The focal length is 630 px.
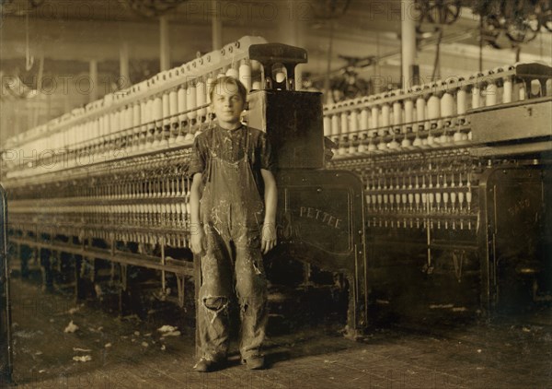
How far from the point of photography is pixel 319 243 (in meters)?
4.46

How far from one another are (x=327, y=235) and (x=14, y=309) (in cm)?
410

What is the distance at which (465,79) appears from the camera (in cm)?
589

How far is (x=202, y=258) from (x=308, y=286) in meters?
1.40

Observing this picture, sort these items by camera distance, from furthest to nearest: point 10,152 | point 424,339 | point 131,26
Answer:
point 131,26
point 10,152
point 424,339

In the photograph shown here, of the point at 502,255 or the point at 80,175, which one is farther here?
the point at 80,175

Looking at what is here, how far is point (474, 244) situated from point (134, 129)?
11.1 ft

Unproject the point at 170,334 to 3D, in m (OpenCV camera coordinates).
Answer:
(-0.85, 1.13, 5.14)

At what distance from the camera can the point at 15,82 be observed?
16.0 metres

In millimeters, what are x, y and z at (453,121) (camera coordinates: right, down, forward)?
(1656, -684, 5930)

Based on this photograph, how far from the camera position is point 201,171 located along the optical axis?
3916 millimetres

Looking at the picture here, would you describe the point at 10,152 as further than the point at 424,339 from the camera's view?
Yes

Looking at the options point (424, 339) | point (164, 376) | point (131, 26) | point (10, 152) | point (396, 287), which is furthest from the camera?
point (131, 26)

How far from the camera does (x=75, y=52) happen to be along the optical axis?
16.7 m

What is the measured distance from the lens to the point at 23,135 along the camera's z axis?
11.5 m

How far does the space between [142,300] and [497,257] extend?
3483 mm

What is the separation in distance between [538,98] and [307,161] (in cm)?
181

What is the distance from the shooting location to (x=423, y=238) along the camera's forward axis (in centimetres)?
634

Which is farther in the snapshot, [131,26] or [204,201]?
[131,26]

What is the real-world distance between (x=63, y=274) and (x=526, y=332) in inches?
240

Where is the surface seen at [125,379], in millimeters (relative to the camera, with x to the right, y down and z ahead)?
(-897, 1101, 3783)

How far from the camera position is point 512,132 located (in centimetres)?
495

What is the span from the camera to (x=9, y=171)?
37.9 ft
